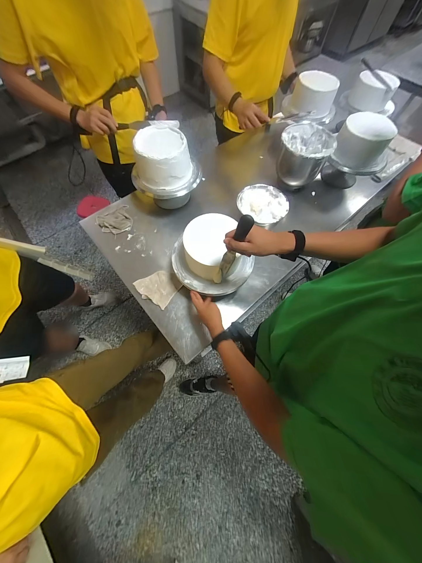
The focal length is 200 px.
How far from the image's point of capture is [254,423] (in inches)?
15.86

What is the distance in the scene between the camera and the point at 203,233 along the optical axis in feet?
2.043

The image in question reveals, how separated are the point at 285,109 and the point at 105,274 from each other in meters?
1.602

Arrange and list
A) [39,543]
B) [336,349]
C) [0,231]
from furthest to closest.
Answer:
[0,231], [39,543], [336,349]

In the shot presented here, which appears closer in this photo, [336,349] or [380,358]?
[380,358]

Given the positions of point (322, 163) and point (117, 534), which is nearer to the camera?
point (322, 163)

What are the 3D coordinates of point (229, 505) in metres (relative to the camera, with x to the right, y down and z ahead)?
(0.098, 1.195, 1.071)

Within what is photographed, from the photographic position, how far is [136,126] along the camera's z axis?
2.553ft

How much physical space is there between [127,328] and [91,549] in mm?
1160

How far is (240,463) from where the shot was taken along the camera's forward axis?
3.739 feet

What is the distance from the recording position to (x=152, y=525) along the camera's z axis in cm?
105.2

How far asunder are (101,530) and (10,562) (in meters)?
0.825

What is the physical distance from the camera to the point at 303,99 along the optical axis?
104.7cm

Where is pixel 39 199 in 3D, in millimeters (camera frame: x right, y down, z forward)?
(-1556, -748, 1824)

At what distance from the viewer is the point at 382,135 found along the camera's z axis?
787mm

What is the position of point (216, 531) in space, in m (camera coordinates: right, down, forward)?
(0.031, 1.284, 1.032)

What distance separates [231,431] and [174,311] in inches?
37.45

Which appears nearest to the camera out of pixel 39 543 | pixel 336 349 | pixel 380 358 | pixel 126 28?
pixel 380 358

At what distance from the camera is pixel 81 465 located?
0.571 metres

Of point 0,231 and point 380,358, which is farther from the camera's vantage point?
point 0,231

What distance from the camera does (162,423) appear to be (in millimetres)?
1231

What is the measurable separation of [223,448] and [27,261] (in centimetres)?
138.1

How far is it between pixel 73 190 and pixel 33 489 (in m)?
2.066
